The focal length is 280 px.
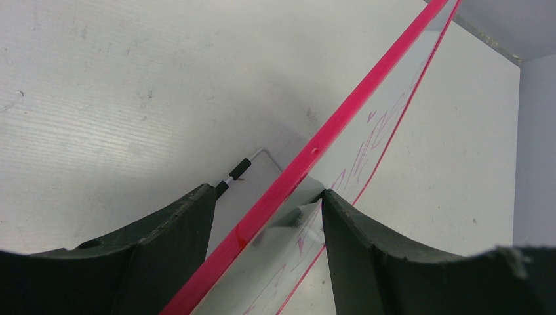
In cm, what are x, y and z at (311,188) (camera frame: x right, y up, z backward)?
(1.6, -1.2, -12.7)

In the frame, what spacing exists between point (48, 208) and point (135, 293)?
22.4 cm

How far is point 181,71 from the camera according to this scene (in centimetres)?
29.1

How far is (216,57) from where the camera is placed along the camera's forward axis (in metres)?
0.310

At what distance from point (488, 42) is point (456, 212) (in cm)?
41.6

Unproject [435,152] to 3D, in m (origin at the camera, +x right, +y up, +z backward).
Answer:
(0.291, 0.016, -0.515)

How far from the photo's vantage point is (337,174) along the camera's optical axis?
158mm

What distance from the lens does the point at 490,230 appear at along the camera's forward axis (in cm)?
61.3

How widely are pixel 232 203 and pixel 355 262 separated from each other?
242 mm

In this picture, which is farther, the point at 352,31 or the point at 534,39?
the point at 534,39

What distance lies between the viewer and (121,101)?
0.263m

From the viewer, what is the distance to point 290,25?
36.1 cm

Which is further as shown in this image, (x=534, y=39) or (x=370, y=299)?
(x=534, y=39)

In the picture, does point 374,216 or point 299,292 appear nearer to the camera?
point 299,292

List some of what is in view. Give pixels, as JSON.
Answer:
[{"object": "wire stand", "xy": [252, 158]}]

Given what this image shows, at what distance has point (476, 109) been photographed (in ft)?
1.956

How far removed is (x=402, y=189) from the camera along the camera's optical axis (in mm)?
465

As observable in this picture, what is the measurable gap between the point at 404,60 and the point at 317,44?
265mm
